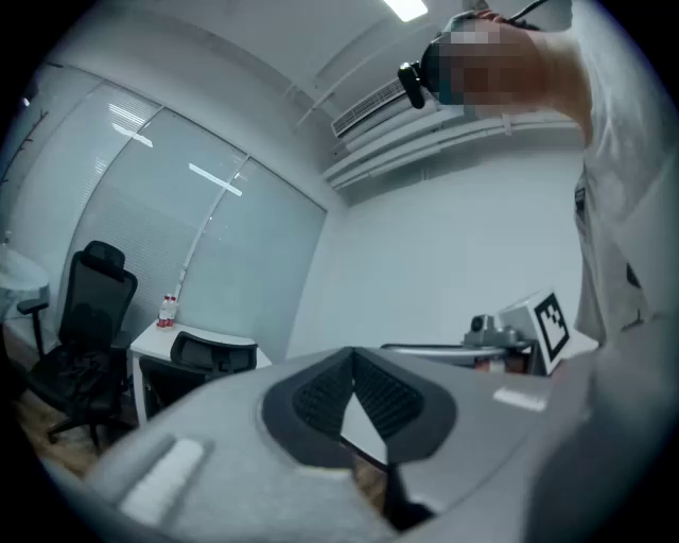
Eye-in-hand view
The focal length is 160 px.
- Looking at this photo, is the surface at x=251, y=322 or the chair at x=207, y=356 farther from where the picture was taken?
- The surface at x=251, y=322
- Say which is nearer to the lens: the surface at x=446, y=235 or the surface at x=254, y=322.
- The surface at x=446, y=235
- Does the gap between the lens and the surface at x=240, y=208 exceed 77cm? Yes or no?
- Yes
